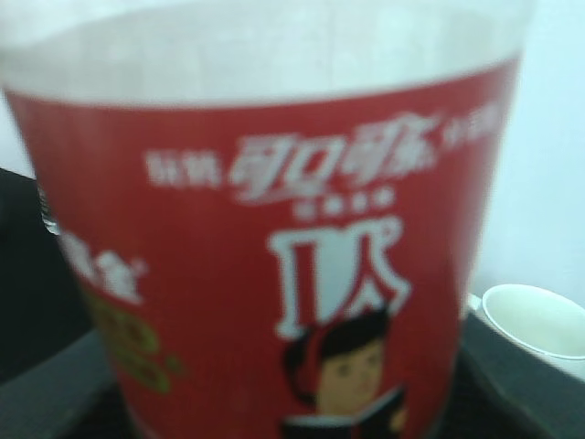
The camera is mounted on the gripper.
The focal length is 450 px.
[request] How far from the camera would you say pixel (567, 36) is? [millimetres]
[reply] I'd estimate 428 millimetres.
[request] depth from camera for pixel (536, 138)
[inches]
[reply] Roughly 18.5 inches.
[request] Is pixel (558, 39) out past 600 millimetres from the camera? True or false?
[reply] False.
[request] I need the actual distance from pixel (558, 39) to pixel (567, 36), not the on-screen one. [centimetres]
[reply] They're about 0.7 centimetres apart.
